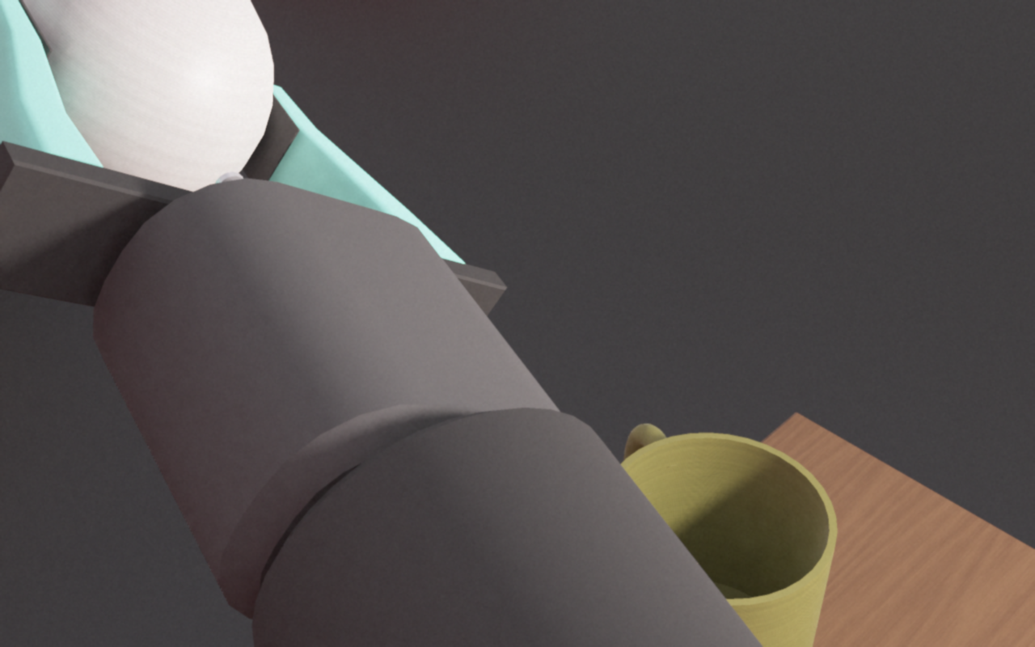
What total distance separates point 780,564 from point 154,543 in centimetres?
101.5

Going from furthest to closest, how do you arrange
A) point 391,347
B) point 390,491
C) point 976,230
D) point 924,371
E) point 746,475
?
point 976,230 > point 924,371 > point 746,475 > point 391,347 > point 390,491

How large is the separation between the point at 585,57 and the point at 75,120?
2069mm

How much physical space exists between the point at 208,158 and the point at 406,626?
0.14 metres

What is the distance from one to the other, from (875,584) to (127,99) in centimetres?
49.4

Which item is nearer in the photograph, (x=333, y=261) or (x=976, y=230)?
(x=333, y=261)

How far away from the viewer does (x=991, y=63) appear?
7.603ft

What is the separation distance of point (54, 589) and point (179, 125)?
129.5 cm

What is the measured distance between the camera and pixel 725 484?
63.8cm

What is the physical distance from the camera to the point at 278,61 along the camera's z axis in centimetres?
227.9

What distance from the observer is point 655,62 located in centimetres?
229.9

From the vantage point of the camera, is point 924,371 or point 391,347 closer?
point 391,347

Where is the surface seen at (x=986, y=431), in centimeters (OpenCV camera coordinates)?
(52.2, 12.0, 168.1)

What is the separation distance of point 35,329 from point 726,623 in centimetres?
170.3

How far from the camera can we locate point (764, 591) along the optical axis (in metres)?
0.66

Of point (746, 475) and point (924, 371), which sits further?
point (924, 371)

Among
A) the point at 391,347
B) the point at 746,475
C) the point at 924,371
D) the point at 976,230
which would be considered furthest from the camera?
the point at 976,230

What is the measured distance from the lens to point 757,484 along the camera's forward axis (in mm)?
631

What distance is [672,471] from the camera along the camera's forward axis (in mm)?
632

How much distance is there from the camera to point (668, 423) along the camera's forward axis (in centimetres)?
168.1

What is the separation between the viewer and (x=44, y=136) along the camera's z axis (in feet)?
0.77

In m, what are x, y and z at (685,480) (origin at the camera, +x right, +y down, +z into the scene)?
(0.071, 0.066, 0.637)

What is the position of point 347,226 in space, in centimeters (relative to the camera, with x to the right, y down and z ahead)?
(-2.8, -1.6, 24.6)
